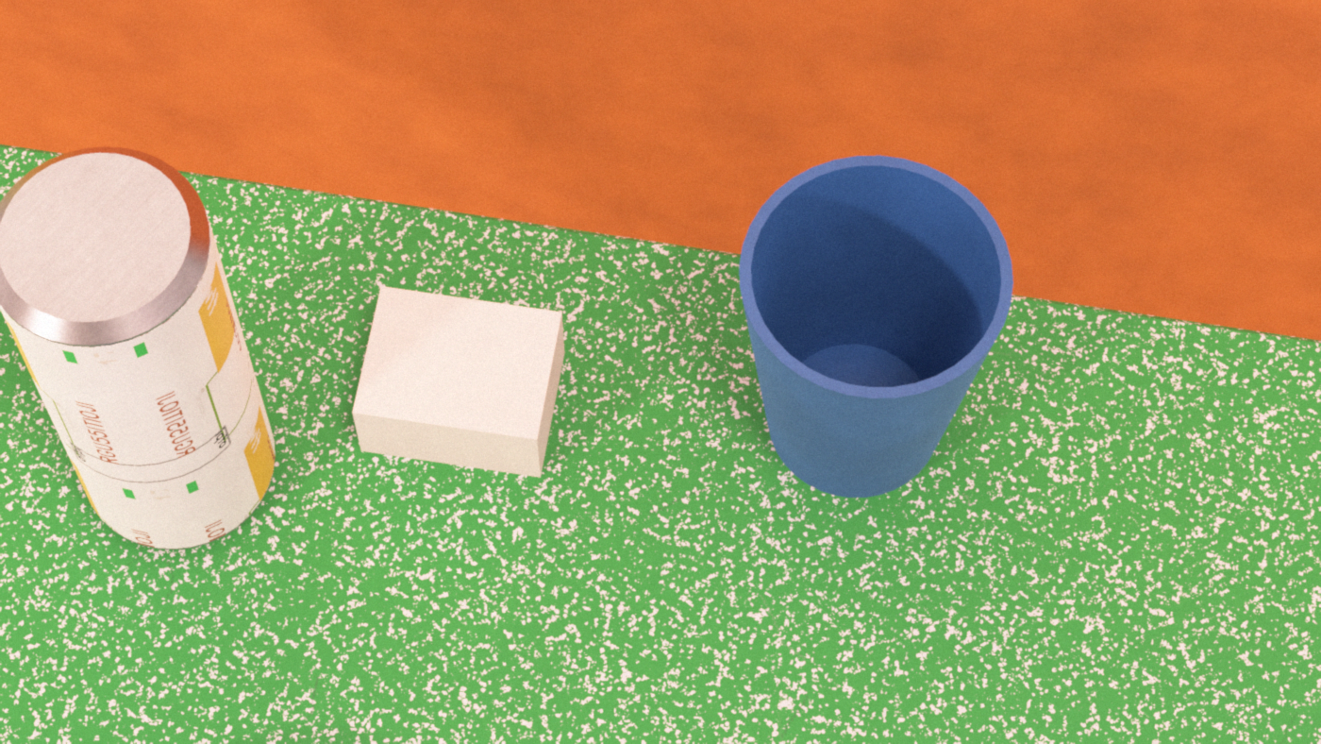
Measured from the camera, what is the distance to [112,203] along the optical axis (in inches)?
25.99

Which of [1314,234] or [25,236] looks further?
[1314,234]

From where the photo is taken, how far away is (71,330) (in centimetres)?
64.7

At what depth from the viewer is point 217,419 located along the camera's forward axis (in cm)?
70.9

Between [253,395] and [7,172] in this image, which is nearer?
[253,395]

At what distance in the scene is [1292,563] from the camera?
76.5 cm

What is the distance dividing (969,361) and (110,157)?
215 millimetres

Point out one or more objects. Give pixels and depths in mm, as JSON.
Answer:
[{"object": "cup", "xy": [870, 316], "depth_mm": 777}, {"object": "can", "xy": [135, 345], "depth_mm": 653}]

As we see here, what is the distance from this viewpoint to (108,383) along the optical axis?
667 millimetres

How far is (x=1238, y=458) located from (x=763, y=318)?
14.5 cm

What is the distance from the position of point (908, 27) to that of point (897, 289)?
319 millimetres

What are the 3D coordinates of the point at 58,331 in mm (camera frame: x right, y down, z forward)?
(-139, -9, 648)

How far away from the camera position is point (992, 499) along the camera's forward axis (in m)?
0.773

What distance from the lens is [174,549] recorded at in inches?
29.98

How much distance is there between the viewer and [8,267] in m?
0.653

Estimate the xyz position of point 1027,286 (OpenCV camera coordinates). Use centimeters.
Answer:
(16.1, -3.7, 122.9)

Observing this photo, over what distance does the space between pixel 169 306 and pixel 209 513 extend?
110mm
